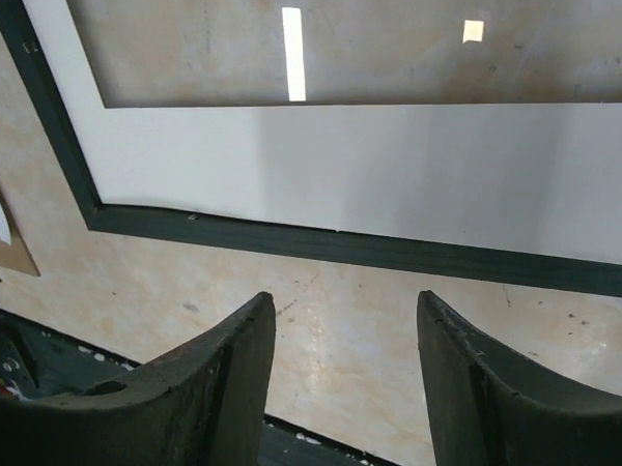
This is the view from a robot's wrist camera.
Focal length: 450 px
The photo places the spot at pixel (30,121) at a depth of 27 centimeters.
The spot at pixel (453,298) and the spot at pixel (76,175) are 20 centimeters apart.
From where the picture was taken, the spot at pixel (480,88) is about 14 centimeters away.
The distance from the camera to the spot at pixel (76,175) is 25 centimeters.
